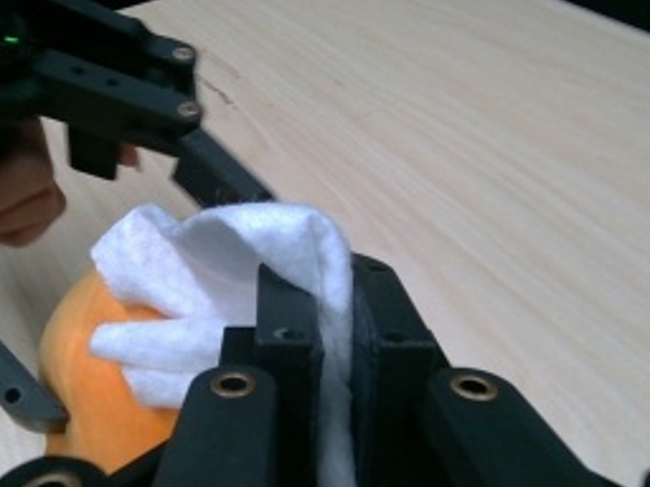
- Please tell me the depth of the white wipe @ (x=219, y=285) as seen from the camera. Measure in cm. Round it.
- 11 cm
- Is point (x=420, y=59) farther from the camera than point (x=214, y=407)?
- yes
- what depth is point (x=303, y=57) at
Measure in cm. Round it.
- 45 cm
